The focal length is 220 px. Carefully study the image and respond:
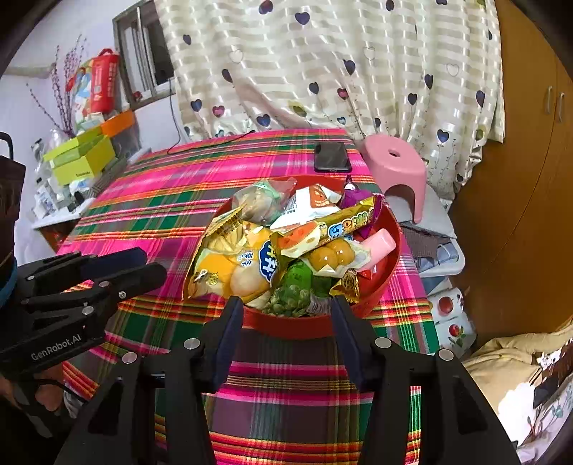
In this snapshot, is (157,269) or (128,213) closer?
(157,269)

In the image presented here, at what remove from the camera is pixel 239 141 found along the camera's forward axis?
1.988 feet

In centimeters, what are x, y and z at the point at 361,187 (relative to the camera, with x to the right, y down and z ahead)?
(13.4, -10.0, 36.9)

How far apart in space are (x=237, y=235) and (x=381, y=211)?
0.552 feet

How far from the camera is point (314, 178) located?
30.4 centimetres

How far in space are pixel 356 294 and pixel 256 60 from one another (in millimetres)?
712

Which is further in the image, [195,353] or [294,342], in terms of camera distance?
[294,342]

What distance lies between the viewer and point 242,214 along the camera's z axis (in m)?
0.211

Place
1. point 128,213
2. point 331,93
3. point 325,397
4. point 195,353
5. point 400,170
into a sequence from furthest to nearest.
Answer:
point 331,93
point 400,170
point 128,213
point 325,397
point 195,353

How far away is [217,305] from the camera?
23.3cm

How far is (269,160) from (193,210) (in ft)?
0.704

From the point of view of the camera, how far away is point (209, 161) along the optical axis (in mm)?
524

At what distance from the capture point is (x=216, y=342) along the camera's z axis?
0.079 meters

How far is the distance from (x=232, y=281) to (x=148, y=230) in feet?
0.913

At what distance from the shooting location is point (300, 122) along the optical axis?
25.40 inches

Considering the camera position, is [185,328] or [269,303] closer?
[269,303]

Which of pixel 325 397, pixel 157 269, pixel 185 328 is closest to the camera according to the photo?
pixel 157 269

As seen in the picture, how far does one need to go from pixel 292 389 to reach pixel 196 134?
0.872 metres

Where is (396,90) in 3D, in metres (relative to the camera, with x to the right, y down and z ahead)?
(0.384, -0.529, 0.554)

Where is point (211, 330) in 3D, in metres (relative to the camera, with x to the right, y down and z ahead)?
(-0.032, 0.038, 0.086)

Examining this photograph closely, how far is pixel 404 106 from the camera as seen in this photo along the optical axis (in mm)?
570

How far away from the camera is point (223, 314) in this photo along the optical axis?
100mm

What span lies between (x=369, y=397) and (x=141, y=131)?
116.2cm
